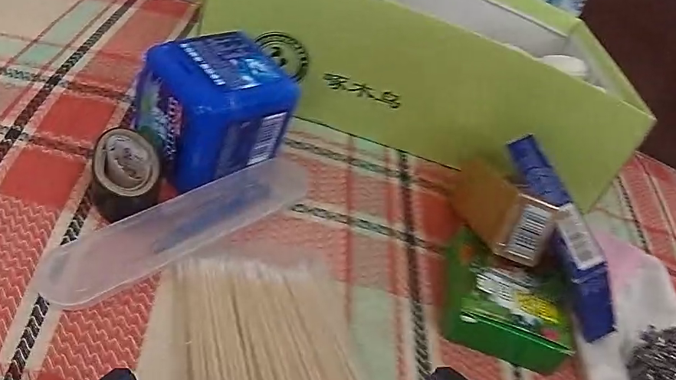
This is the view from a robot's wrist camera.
Question: Is the arm less likely to bump nearby things while moving the black tape roll than while moving the light green box @ (389, 73)? Return JSON.
Answer: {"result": "yes"}

Question: If the black tape roll were laid flat and centered on top of the light green box @ (389, 73), would it overhang the edges? Return JSON.
Answer: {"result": "no"}

